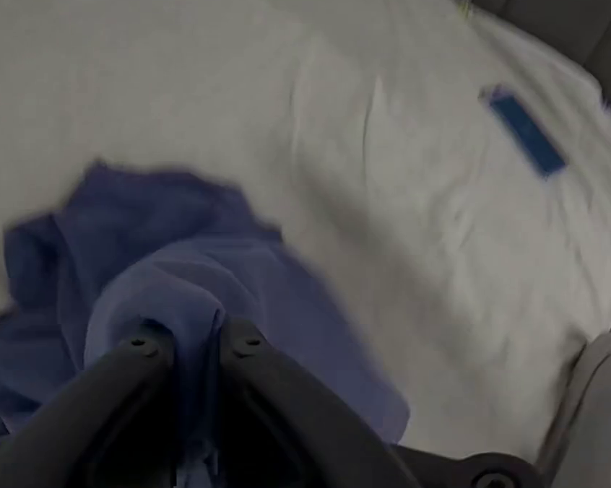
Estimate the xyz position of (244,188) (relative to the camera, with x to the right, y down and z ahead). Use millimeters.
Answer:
(-53, -48, 352)

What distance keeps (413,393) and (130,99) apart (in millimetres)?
373

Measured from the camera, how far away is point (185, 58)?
1.346 feet

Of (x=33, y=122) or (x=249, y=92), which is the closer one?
(x=33, y=122)

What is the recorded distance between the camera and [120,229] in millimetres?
283

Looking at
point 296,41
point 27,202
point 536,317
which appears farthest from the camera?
point 296,41

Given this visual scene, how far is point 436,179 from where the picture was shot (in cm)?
41.9

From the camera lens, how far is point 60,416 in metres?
0.063

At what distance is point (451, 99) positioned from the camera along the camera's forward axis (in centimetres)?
48.5

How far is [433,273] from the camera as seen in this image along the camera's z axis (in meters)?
0.368

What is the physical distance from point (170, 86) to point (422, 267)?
30.6 centimetres

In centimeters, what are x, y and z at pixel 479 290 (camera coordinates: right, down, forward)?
(16.3, 4.9, 37.3)

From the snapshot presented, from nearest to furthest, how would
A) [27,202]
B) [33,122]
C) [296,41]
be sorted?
[27,202] < [33,122] < [296,41]

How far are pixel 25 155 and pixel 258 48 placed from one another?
0.960 ft

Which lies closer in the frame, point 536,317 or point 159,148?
point 159,148

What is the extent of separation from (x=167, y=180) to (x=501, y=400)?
34.3 cm

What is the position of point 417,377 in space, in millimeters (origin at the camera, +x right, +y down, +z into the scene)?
(92, 108, 320)

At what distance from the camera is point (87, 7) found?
417 millimetres

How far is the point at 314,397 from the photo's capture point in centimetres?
8.1

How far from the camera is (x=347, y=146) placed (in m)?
0.406

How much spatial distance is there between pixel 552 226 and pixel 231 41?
1.450 ft

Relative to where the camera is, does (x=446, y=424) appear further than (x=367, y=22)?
No

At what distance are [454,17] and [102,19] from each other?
0.537 metres
